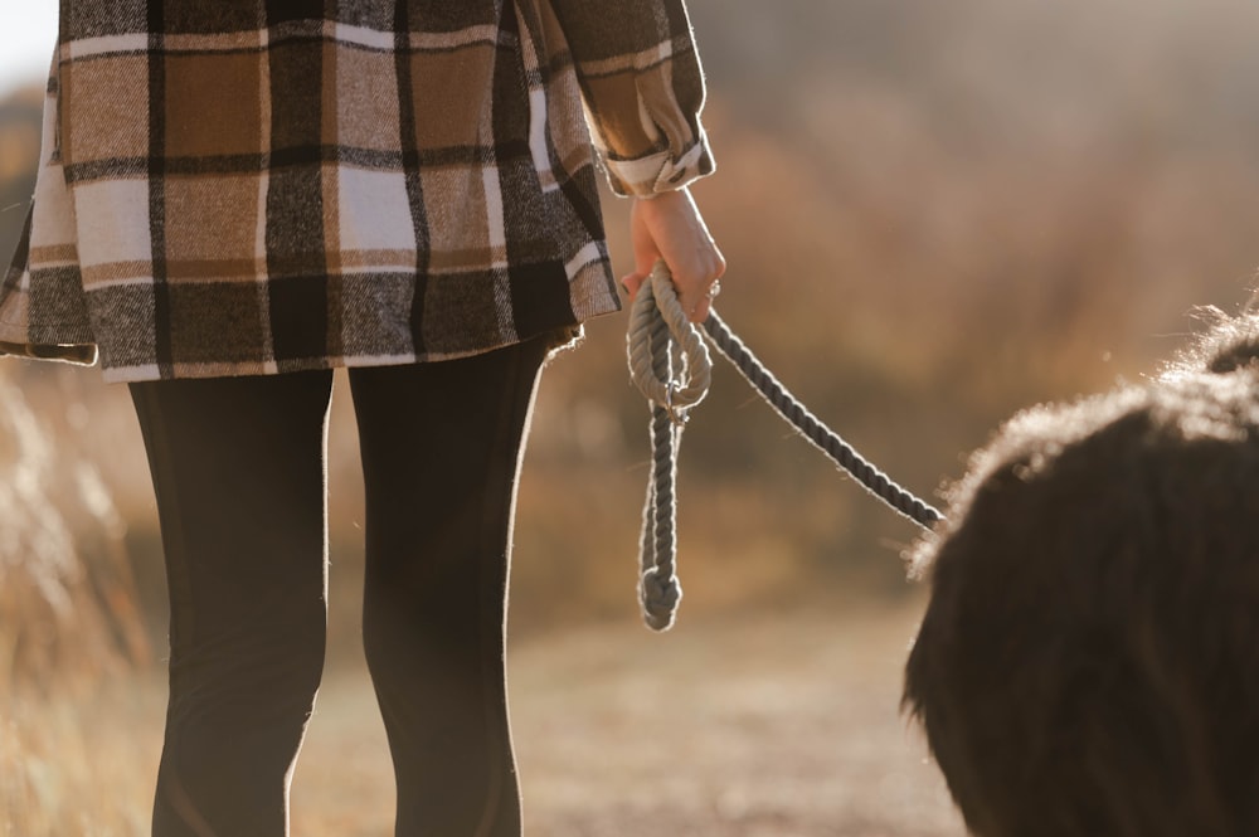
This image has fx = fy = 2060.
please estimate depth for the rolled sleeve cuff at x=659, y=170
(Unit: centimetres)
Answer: 168.2cm.
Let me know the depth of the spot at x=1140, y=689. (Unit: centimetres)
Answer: 130.0cm.
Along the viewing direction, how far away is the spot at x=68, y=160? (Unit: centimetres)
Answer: 154.9cm.
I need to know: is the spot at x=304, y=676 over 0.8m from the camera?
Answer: Yes.
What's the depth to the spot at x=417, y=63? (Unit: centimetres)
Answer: 156.7cm.
